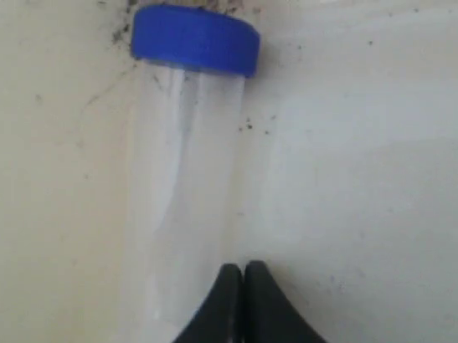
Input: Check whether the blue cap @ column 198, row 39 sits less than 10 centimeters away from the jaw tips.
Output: Yes
